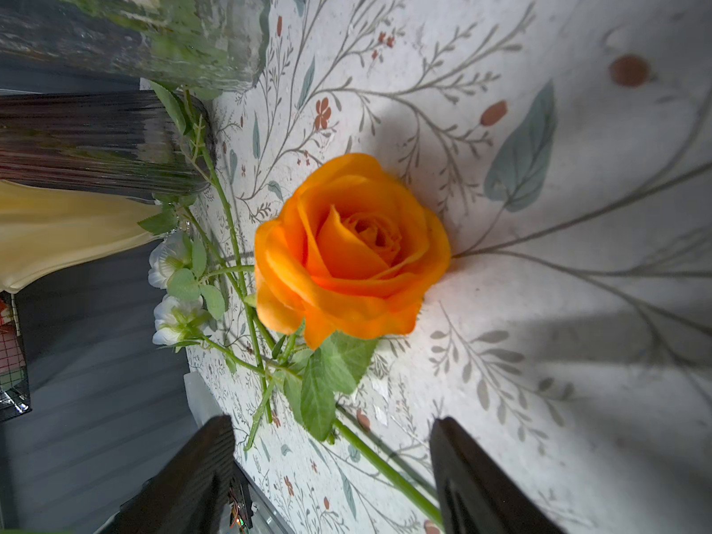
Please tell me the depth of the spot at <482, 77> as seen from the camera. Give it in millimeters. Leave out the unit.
99
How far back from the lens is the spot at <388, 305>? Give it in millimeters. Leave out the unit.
94
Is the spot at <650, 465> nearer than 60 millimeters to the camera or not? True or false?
False
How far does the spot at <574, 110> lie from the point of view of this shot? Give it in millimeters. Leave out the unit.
83
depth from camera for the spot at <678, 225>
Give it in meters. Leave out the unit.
0.07
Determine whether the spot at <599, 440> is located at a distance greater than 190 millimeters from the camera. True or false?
False
